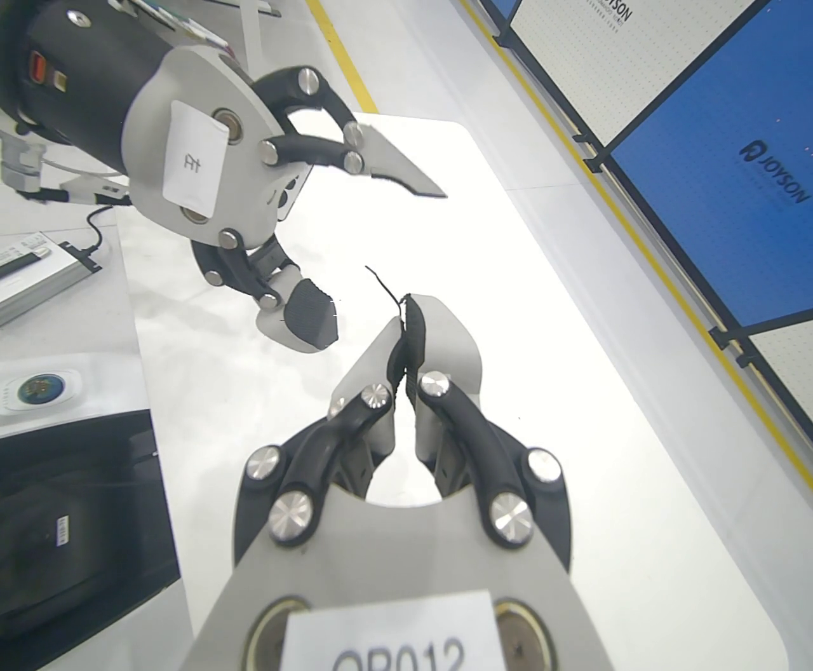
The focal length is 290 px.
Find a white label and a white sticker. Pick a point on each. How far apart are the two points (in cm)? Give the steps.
White label: pixel (436, 632), depth ~ 4.3 cm
White sticker: pixel (199, 140), depth ~ 11.0 cm
Difference in the image plane ~ 14.6 cm
Depth difference = 11.0 - 4.3 = 6.7 cm
Total distance = sqrt(difference in the image plane**2 + depth difference**2) = sqrt(14.6**2 + 6.7**2) = 16.1 cm
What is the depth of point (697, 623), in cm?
34.5
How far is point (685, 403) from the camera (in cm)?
141.6
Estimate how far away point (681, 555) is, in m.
0.375
